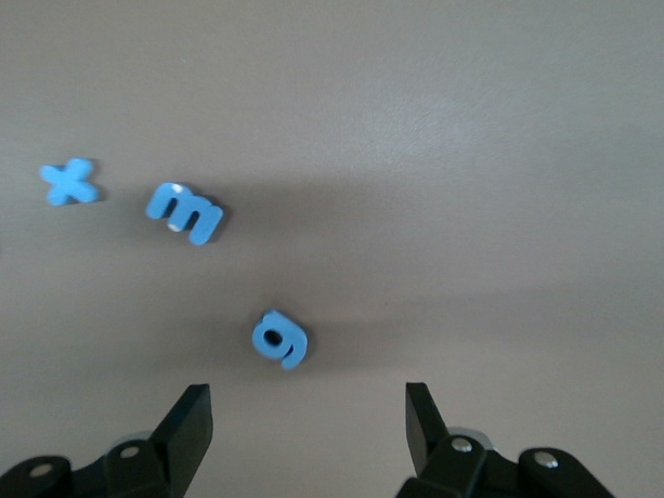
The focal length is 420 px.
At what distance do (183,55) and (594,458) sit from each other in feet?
1.12

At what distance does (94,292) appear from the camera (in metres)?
0.25

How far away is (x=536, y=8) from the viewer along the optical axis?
21.4 centimetres

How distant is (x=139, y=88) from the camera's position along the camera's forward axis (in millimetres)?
226

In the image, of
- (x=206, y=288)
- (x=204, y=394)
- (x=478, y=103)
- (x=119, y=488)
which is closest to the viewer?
(x=119, y=488)

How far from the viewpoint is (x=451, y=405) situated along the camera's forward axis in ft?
0.84

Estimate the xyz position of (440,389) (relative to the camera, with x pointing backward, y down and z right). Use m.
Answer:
(-0.253, 0.085, 0.066)

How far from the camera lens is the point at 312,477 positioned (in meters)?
0.27

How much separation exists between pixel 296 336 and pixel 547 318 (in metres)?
0.15

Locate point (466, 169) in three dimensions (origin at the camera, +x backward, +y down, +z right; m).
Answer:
(-0.230, -0.044, 0.074)

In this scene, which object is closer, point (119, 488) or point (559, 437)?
point (119, 488)

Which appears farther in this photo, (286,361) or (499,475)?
(286,361)

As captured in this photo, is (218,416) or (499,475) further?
(218,416)

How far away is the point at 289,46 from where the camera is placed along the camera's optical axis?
220 mm

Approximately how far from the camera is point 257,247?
0.24m

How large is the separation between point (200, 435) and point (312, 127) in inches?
6.26

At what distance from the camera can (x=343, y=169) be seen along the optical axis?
0.23 meters

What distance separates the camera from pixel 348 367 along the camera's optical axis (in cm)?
25.2

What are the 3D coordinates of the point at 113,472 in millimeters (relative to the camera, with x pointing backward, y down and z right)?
(-102, 54, -53)

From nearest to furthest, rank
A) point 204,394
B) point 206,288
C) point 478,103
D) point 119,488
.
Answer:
point 119,488 < point 204,394 < point 478,103 < point 206,288

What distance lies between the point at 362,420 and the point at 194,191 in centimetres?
17.0

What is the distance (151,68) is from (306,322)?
0.16 m

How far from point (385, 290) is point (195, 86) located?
0.15 meters
